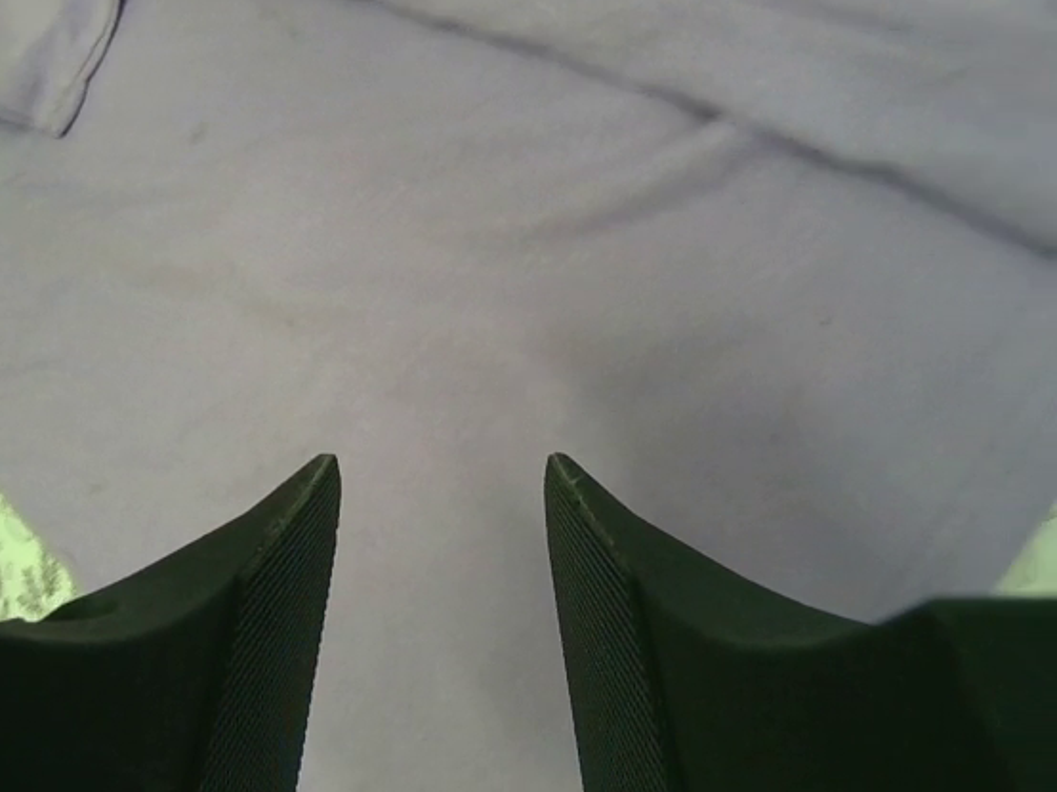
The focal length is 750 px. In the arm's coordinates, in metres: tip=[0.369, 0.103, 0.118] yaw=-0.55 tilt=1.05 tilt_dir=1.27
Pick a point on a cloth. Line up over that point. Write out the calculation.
Cloth: pixel (588, 214)
Where the gripper would land: (572, 469)
Gap right in the image: about 0.008 m
Gap up in the image: about 0.085 m
Image right, in the arm's axes = (cos(yaw), sin(yaw)) = (cos(-0.55), sin(-0.55)) = (0.853, -0.523)
Image up, in the arm's axes = (-sin(yaw), cos(yaw)) = (0.523, 0.853)
Move = gap right * image right + gap up * image up = 0.008 * (0.853, -0.523) + 0.085 * (0.523, 0.853) = (0.051, 0.068) m
New position = tip + move = (0.369, 0.103) + (0.051, 0.068) = (0.420, 0.171) m
Distance to move = sqrt(0.051^2 + 0.068^2) = 0.085 m
Lined up already (within 0.02 m)? 0.085 >= 0.02, so no
